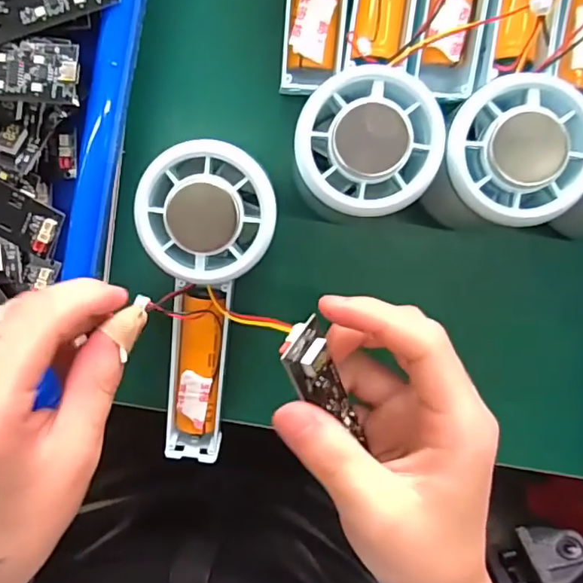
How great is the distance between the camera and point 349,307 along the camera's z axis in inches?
8.38

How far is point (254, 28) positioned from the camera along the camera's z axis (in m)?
0.282

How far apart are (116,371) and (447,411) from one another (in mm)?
124

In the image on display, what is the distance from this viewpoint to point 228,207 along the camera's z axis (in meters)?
0.217

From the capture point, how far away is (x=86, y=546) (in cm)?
35.2

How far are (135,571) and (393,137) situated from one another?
0.309 m

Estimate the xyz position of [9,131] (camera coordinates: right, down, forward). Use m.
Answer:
(-0.121, -0.068, 0.219)

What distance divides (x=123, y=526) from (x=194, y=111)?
0.276 m

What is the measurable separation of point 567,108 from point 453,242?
0.080m

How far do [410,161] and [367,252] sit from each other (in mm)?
73

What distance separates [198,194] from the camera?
0.704ft

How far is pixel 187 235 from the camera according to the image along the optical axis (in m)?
0.219

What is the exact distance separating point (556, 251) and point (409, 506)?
6.03 inches

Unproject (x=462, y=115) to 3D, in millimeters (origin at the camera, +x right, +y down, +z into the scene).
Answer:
(64, -69, 225)

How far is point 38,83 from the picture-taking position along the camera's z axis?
0.211 m

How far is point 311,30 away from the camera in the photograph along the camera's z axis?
0.240 m

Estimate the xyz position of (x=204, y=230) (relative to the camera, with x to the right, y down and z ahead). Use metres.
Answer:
(-0.037, -0.024, 0.218)

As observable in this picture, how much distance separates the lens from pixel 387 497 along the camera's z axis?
21.0 centimetres
